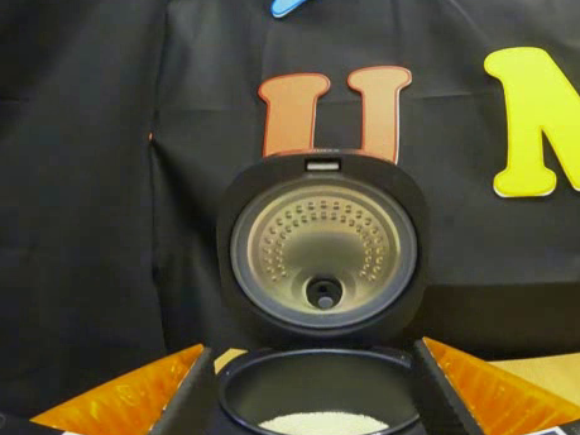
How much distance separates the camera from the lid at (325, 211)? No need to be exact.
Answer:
38 cm
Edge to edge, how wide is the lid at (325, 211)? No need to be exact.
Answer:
20 cm
